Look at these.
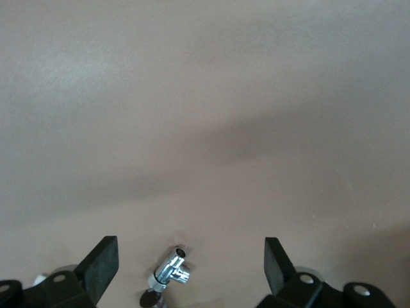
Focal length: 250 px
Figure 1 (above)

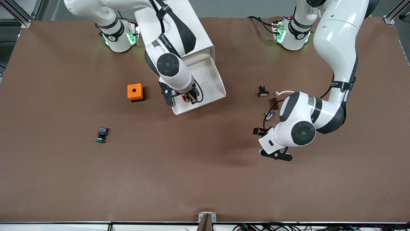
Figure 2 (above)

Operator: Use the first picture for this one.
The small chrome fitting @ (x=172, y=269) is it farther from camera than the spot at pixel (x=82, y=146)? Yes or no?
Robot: yes
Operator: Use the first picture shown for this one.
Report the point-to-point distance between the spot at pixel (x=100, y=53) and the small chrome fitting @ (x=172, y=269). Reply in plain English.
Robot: My estimate is 25.1cm.
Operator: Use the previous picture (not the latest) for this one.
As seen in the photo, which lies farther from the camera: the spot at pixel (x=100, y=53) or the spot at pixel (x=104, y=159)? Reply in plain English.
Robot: That's the spot at pixel (x=104, y=159).
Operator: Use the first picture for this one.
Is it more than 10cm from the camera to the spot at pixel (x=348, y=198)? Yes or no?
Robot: yes
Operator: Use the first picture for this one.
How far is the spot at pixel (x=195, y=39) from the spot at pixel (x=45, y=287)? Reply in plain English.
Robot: They're about 21.0cm apart.
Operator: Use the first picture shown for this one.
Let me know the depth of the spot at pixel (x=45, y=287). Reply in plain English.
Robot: Somewhere near 9.8cm.
